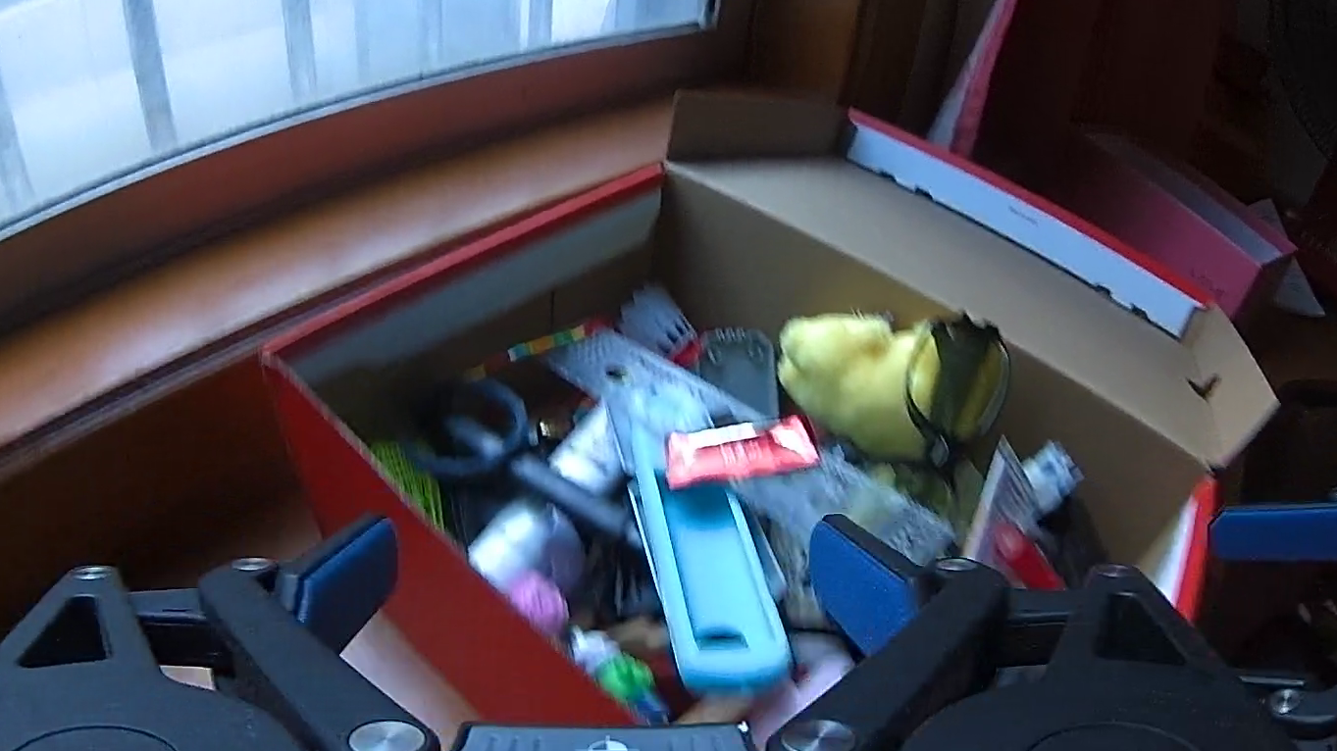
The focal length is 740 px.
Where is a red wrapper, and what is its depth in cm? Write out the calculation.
Pixel: (750, 449)
Endpoints: (666, 461), (812, 440)
Apparent size = sqrt((812 - 666)^2 + (461 - 440)^2) = 148 px
True size: about 5.3 cm
Depth = focal length * true size / apparent size = 740 * 5.3 / 148 = 26.5 cm
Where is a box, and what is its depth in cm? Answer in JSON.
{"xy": [756, 219], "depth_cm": 37.7}
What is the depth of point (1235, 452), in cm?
24.1
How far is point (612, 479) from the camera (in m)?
0.301
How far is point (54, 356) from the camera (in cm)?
28.2
